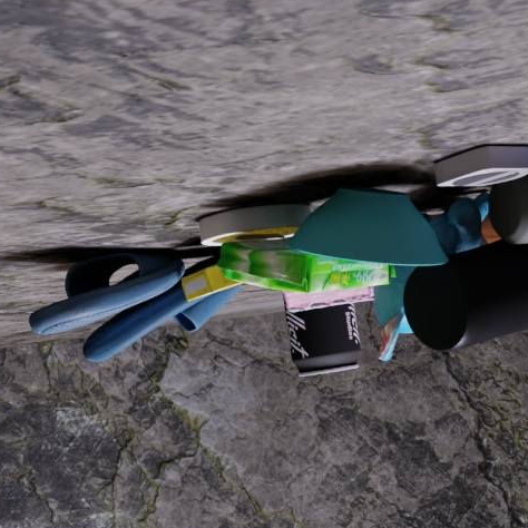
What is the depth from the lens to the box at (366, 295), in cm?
109.9
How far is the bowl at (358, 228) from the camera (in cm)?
75.8
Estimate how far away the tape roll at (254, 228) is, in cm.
84.7
